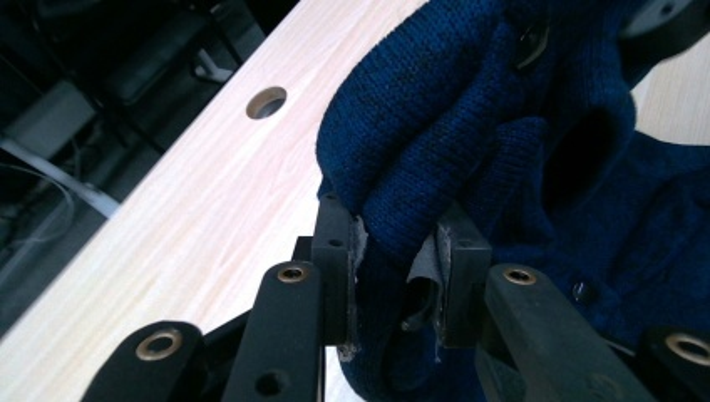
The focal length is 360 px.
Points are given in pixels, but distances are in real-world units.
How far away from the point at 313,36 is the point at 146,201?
274 millimetres

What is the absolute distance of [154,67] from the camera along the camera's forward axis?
110.8 cm

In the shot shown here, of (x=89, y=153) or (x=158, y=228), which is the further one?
(x=89, y=153)

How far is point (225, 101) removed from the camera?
43.3cm

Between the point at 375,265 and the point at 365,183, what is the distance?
0.066 feet

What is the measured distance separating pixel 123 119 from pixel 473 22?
1.279 meters

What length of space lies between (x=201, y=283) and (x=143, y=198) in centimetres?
15.0

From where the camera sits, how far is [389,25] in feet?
1.344

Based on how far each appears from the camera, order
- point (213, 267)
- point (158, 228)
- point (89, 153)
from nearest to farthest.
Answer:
point (213, 267) < point (158, 228) < point (89, 153)

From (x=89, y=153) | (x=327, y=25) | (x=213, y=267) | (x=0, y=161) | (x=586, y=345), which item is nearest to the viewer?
(x=586, y=345)

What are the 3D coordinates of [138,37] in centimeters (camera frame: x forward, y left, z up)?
(112.4, 67.7, 51.1)

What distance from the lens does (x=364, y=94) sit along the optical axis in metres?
0.086

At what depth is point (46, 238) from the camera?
158.5 cm

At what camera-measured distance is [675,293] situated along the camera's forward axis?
0.596ft

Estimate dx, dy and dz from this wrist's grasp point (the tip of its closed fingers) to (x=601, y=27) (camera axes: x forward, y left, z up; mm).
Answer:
(0, -68, 62)

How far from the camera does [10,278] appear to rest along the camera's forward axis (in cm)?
150.9

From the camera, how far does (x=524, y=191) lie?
0.119m

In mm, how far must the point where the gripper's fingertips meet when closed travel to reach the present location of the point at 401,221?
27

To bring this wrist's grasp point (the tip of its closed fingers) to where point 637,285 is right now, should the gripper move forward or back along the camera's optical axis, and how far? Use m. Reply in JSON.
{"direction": "forward", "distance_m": 0.079}

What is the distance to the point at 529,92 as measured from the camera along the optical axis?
9.7 centimetres

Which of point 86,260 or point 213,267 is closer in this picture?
point 213,267

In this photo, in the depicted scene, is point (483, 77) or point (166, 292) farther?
point (166, 292)

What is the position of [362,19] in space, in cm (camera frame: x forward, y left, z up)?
(43.5, -0.9, 21.8)

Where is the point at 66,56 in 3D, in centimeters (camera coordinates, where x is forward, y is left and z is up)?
(102.1, 81.9, 41.1)

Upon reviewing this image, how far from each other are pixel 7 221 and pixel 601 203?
2254mm

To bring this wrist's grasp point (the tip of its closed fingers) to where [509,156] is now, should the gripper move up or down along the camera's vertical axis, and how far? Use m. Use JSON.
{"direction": "up", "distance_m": 0.019}

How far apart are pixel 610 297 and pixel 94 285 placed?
0.401 meters
